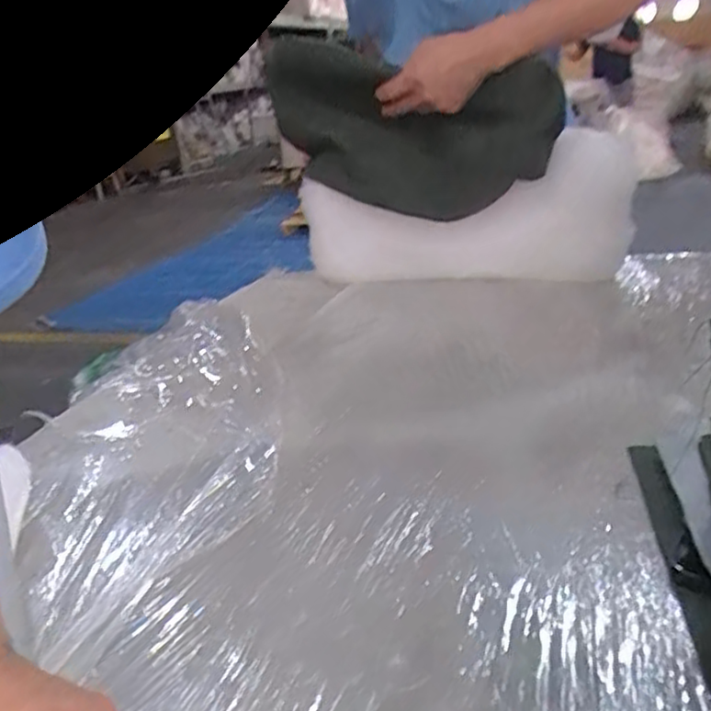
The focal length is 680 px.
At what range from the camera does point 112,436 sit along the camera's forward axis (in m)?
0.697

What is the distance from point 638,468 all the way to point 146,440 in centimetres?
46.3

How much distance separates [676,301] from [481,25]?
1.455 feet

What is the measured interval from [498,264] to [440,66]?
0.311 meters

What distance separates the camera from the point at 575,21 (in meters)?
1.072

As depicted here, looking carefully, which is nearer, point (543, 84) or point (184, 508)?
point (184, 508)

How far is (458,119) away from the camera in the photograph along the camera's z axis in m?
0.901

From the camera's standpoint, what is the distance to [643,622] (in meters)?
0.398

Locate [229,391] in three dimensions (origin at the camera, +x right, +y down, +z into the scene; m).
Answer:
(-0.140, 0.040, 0.749)

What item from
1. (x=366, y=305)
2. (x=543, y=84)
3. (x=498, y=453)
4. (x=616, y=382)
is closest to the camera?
(x=498, y=453)

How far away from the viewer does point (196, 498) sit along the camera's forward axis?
0.575 metres

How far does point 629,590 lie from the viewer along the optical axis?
42.4cm

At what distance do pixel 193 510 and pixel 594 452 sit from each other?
13.40 inches

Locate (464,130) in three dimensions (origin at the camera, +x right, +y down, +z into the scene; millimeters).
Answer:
(146, -301, 905)

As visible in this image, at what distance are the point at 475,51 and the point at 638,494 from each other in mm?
628

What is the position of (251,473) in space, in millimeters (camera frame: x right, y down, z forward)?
(-91, 103, 589)

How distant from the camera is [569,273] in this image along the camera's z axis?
918 mm

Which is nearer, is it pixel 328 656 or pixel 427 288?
pixel 328 656

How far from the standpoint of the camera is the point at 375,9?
41.97 inches

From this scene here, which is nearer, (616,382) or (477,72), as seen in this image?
(616,382)

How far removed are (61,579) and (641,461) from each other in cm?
45.3

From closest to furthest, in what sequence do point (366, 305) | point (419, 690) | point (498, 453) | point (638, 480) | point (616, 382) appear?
point (419, 690) → point (638, 480) → point (498, 453) → point (616, 382) → point (366, 305)

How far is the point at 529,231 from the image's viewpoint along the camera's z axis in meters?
0.968
